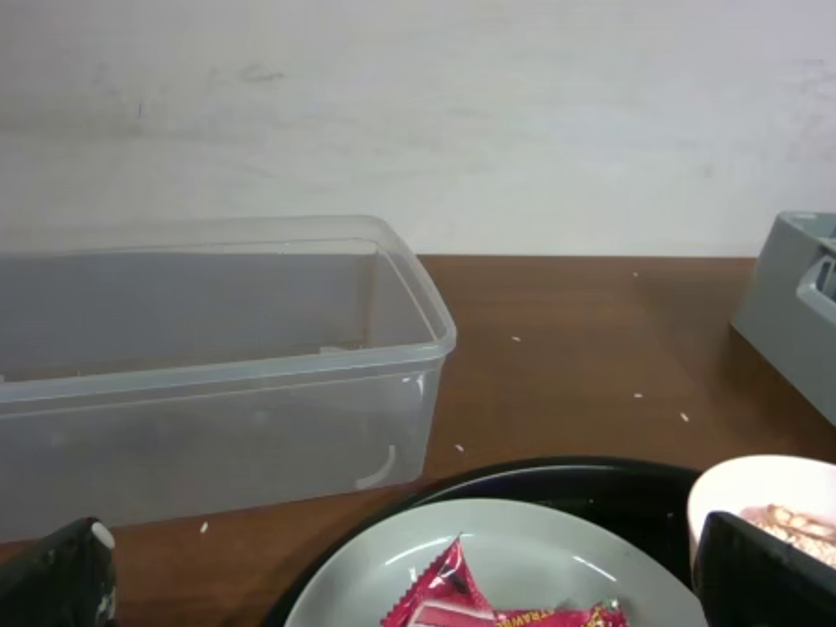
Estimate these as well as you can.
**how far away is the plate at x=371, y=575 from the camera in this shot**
27.6 cm

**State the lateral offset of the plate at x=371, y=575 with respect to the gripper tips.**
left by 1.7 cm

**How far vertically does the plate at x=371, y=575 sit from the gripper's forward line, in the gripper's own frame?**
down by 14.8 cm

